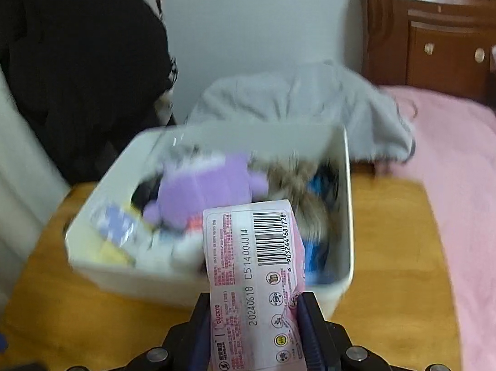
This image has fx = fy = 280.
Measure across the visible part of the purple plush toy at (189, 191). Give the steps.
Actual span ≈ 10.7 cm
Edges: (144, 210), (247, 168)
Span in the image = √((247 - 144)² + (210 - 168)²) = 111 px
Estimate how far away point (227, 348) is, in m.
0.101
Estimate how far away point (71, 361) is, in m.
0.267
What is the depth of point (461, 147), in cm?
55.8
